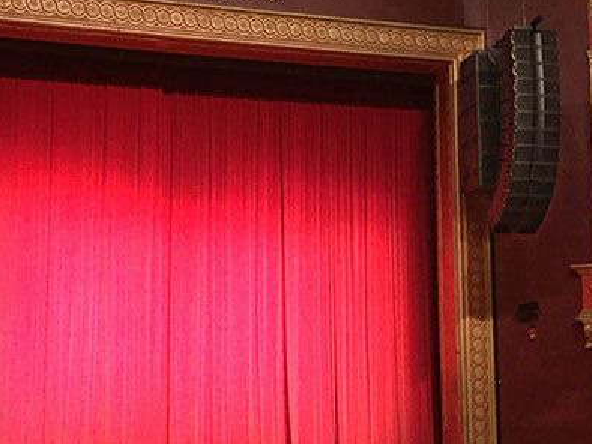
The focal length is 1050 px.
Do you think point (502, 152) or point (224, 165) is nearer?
point (502, 152)

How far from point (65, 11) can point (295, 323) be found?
517 centimetres

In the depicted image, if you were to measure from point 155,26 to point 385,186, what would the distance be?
14.1ft

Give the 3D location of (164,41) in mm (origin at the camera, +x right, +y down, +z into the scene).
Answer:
(-1570, -2154, 12601)

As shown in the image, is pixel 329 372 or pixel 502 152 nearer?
pixel 502 152

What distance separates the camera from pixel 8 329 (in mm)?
13079

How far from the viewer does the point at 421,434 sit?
14427 mm

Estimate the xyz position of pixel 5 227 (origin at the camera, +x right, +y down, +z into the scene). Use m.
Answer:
(-3.72, 0.06, 13.29)

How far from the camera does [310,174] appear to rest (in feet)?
48.8

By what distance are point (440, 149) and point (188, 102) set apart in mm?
3469

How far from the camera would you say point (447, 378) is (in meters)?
13.7

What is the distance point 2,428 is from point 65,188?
323 centimetres

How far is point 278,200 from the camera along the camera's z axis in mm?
14731

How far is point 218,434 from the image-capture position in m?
13.7

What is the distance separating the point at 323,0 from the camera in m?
13.3

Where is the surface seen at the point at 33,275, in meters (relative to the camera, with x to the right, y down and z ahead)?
(-3.37, 0.68, 13.35)

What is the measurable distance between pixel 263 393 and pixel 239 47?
4.59 m

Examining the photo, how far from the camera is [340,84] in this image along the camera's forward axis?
15.0 metres

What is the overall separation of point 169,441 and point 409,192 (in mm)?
4873

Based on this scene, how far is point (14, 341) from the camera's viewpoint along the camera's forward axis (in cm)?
1308

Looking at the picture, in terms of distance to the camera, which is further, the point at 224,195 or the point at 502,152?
the point at 224,195
